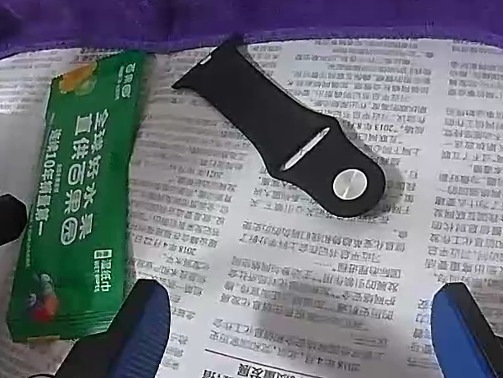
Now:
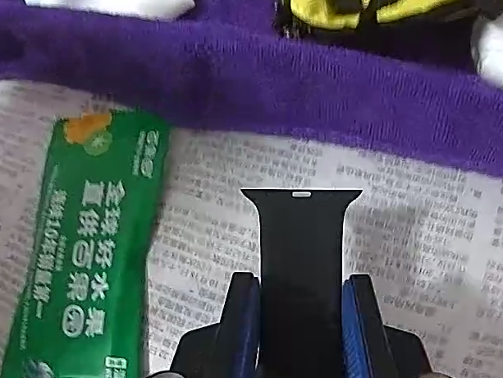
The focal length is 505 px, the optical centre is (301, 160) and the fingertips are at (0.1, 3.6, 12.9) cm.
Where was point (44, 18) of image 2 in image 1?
out of view
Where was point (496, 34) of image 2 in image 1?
out of view
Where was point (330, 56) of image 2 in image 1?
out of view
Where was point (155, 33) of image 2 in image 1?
out of view
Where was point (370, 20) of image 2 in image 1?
out of view
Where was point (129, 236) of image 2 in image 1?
[113, 147]
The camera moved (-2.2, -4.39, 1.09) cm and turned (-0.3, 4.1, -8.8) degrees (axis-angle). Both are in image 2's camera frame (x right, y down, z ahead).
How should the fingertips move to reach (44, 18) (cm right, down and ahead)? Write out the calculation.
Match in image 1: out of view, so can't triangulate
Depth by eye ≈ 18.7 cm
Right of the camera ≈ -10.8 cm
Down from the camera ≈ -6.0 cm
Offset = (right, down, depth) - fingertips = (-10.8, -6.0, 18.7) - (0.1, 3.6, 12.9) = (-10.9, -9.6, 5.8) cm
Between the fingers? no
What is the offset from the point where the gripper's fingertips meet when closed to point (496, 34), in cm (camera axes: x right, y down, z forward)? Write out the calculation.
Match in image 1: out of view, so can't triangulate
Depth by eye ≈ 17.2 cm
Right of the camera ≈ 7.2 cm
Down from the camera ≈ -4.6 cm
Offset = (right, down, depth) - fingertips = (7.2, -4.6, 17.2) - (0.1, 3.6, 12.9) = (7.1, -8.2, 4.3) cm
Between the fingers? no
